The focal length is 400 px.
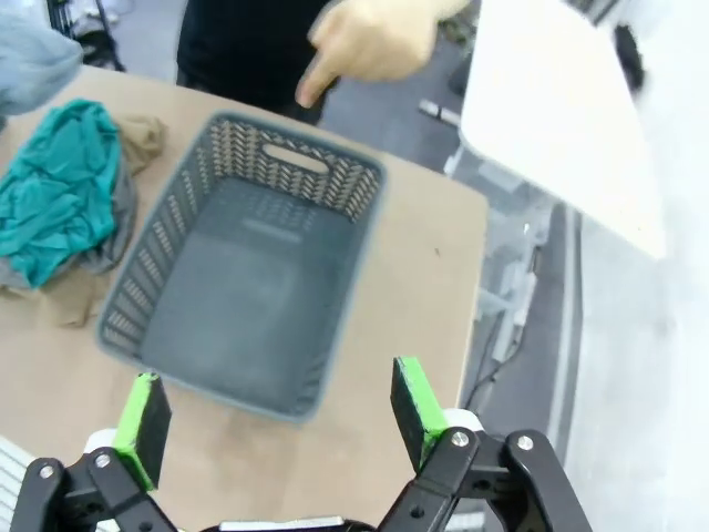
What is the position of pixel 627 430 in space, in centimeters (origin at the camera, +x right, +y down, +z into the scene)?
(98.4, 56.0, 113.9)

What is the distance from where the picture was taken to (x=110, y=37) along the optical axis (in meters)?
1.298

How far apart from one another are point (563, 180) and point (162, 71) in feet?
6.036

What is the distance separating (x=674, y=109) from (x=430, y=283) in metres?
1.751

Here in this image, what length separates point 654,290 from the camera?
1.256 metres

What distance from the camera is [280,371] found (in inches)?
18.18

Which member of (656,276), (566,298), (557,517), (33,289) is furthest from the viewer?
(566,298)

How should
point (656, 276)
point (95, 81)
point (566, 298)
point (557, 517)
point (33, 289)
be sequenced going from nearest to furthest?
point (557, 517), point (33, 289), point (95, 81), point (656, 276), point (566, 298)

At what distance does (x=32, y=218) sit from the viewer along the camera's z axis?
36.7 centimetres

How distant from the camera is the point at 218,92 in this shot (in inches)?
27.92

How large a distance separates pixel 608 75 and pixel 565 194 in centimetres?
73.4

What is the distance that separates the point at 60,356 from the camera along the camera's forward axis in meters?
0.399

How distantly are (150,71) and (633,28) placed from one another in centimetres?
280.8

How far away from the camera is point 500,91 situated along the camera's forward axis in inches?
31.36

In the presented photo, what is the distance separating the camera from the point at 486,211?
63.1cm

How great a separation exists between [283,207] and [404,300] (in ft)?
0.682

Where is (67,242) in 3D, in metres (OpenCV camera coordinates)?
(-0.340, -0.039, 0.389)

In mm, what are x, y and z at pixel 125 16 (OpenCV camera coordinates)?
(-1350, -1528, 1739)

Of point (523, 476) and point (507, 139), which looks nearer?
point (523, 476)

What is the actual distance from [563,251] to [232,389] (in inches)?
74.44

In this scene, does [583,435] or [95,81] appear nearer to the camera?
[95,81]

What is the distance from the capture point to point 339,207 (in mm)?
543

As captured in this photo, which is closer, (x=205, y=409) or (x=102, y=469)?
(x=102, y=469)
